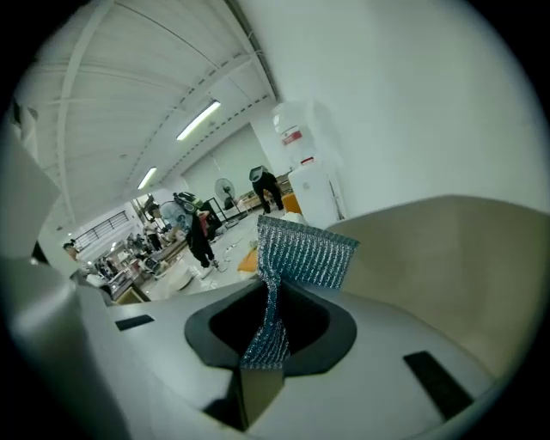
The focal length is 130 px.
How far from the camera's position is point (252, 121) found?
312.7cm

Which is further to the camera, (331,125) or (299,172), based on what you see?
(299,172)

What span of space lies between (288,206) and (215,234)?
107.65 inches

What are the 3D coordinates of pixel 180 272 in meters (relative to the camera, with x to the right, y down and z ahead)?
(-1.687, 0.993, 1.934)

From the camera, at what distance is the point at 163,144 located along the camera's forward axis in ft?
7.756

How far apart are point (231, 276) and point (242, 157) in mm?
3383

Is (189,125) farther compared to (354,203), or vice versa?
(189,125)

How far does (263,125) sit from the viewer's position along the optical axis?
10.250 ft

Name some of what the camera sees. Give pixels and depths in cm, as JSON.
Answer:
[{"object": "scrubber", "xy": [305, 253], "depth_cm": 10.6}]

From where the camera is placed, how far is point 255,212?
3.863 m

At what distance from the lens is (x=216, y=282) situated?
5.336 ft

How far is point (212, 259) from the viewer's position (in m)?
2.080

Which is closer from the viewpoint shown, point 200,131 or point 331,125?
point 331,125

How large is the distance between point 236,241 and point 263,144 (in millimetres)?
2690

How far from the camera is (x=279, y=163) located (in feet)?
11.316

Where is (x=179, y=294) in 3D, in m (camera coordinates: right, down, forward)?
(-1.556, 1.250, 1.648)

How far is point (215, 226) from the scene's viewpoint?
3.585 metres

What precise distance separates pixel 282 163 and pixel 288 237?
3659mm
